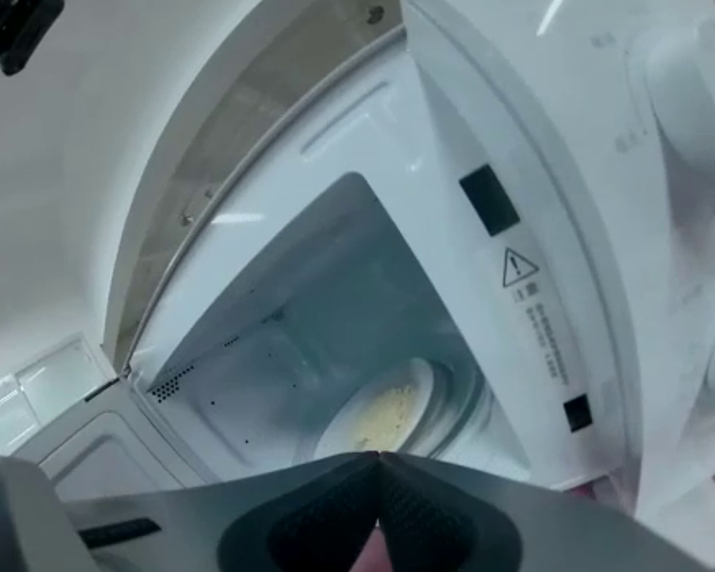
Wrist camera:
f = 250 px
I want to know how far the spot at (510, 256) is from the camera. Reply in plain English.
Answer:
The camera is 7.5 centimeters from the spot at (510, 256).
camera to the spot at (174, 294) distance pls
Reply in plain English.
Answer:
About 12.9 centimeters.
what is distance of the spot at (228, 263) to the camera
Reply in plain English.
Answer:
Roughly 11.1 centimeters.
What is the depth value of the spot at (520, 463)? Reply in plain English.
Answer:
The depth is 10.1 centimeters.
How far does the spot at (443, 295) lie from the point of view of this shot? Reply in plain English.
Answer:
Close to 8.6 centimeters.
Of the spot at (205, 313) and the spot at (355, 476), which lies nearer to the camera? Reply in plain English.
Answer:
the spot at (355, 476)
